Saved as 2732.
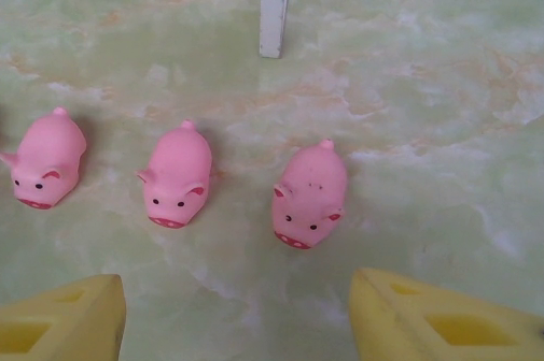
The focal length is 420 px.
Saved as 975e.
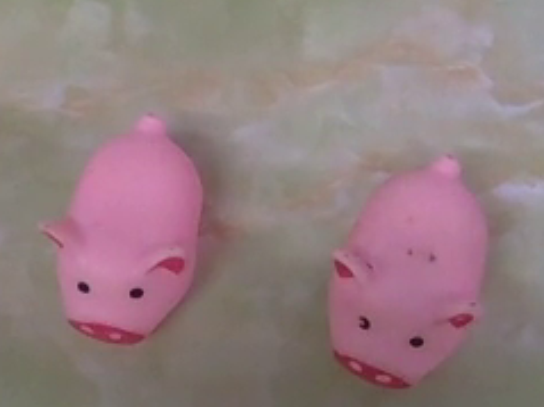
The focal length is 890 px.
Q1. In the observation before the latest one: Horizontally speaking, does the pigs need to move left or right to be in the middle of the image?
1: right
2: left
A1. 1: right

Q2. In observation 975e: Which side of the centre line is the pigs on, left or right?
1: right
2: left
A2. 2: left

